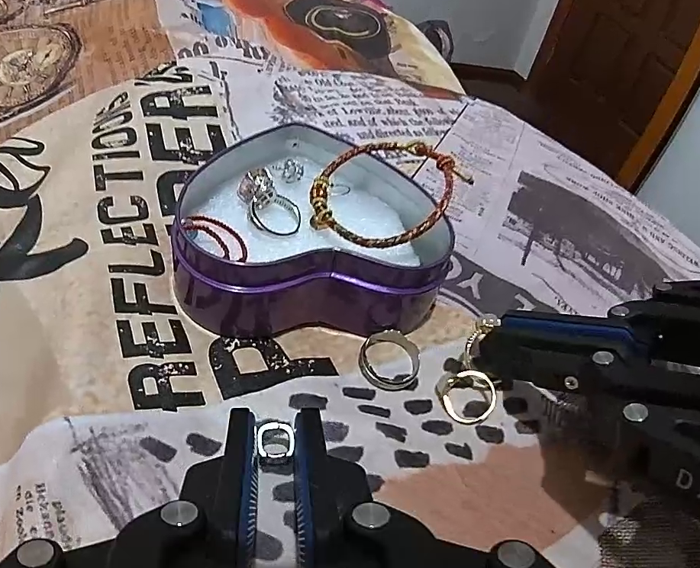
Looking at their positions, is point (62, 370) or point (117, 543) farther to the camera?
point (62, 370)

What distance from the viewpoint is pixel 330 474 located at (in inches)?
3.65

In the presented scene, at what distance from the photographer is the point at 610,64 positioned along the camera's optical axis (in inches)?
61.75

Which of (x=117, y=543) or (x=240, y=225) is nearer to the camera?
(x=117, y=543)

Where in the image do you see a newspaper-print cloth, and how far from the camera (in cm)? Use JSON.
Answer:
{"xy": [11, 273], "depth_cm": 14.3}

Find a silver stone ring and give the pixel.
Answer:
[270, 204]

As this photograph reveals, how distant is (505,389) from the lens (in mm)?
165

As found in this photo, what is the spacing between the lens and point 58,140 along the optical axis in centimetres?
23.5

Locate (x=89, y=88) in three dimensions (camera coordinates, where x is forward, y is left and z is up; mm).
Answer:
(352, 228, 182)

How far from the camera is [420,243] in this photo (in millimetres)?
173

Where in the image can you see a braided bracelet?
[385,189]

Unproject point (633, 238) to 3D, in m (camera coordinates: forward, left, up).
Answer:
(0.257, -0.180, 0.030)

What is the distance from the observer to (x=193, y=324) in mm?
153

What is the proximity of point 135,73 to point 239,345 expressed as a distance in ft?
1.11

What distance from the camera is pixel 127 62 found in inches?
14.54

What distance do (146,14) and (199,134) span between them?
31.1 cm

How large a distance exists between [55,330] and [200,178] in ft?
0.25

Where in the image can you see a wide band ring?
(388, 358)

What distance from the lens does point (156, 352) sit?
0.14 meters

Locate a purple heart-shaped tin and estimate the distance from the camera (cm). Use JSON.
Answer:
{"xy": [316, 288], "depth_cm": 15.3}

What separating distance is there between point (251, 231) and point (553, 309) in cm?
13.5

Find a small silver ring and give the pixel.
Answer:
(275,441)
